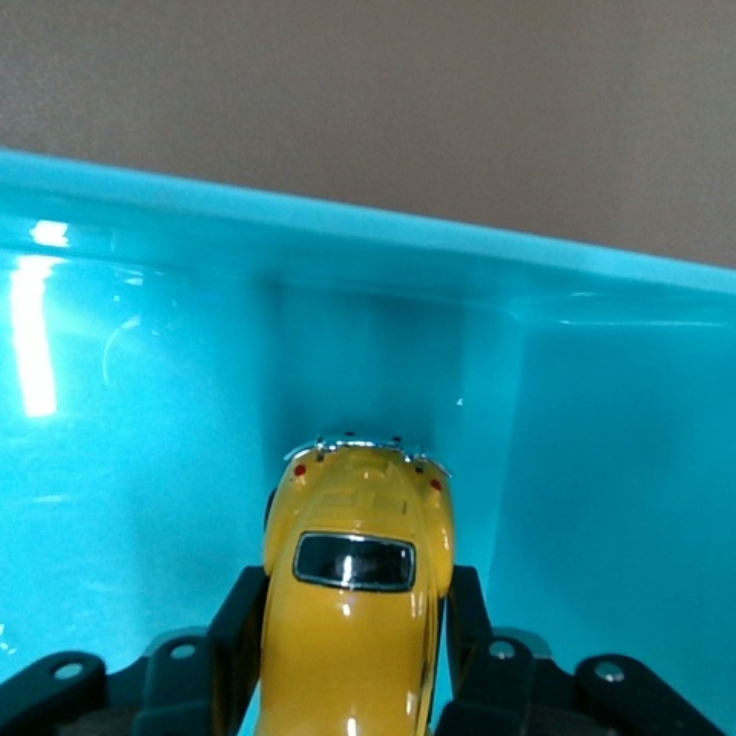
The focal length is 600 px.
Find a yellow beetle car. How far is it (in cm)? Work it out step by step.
Pixel: (358, 528)
Opposite edges: (270, 583), (446, 590)
Size in the image = sqrt((446 - 270)**2 + (590 - 583)**2) = 176 px
True size ~ 4.1 cm
Depth = focal length * true size / size in the image = 600 * 4.1 / 176 = 14.0 cm
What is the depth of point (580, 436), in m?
0.176
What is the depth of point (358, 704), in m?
0.125
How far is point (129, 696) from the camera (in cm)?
10.8
